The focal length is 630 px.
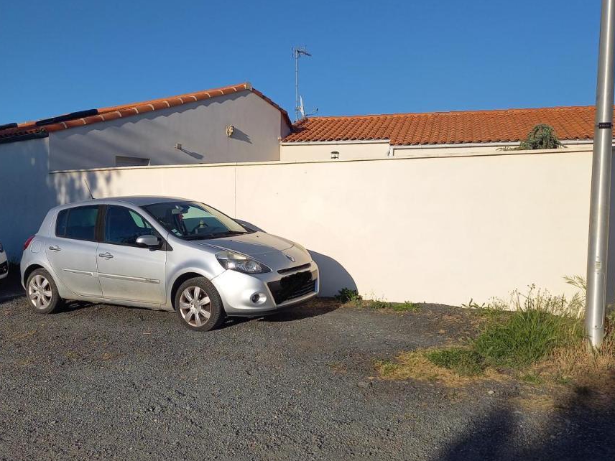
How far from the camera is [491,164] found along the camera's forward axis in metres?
8.00

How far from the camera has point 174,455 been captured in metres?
4.05

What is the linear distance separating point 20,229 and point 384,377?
10.3m

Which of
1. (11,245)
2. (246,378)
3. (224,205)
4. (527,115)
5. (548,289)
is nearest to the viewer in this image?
(246,378)

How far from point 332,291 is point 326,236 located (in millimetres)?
793

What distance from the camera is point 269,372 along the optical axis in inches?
227

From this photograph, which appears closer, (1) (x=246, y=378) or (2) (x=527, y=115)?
(1) (x=246, y=378)

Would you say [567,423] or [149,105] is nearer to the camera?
[567,423]

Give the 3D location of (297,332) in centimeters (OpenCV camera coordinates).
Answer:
(-11, 115, 718)

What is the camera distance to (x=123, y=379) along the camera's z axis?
220 inches

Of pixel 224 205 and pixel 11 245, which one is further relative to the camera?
pixel 11 245

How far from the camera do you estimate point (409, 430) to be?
4400 millimetres

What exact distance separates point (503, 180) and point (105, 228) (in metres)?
4.99

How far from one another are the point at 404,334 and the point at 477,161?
8.23ft

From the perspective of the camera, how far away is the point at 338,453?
4.07 metres

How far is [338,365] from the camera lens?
593cm

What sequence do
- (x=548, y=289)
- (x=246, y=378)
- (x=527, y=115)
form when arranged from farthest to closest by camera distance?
1. (x=527, y=115)
2. (x=548, y=289)
3. (x=246, y=378)

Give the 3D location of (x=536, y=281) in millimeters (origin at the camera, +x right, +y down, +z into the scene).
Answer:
(2782, 618, 7821)

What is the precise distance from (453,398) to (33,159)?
10.7m

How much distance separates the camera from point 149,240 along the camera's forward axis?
7.31 meters

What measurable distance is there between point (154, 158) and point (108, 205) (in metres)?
6.76

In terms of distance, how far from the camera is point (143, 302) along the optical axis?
24.7 ft

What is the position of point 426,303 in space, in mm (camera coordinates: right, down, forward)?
(1580, 973, 8497)
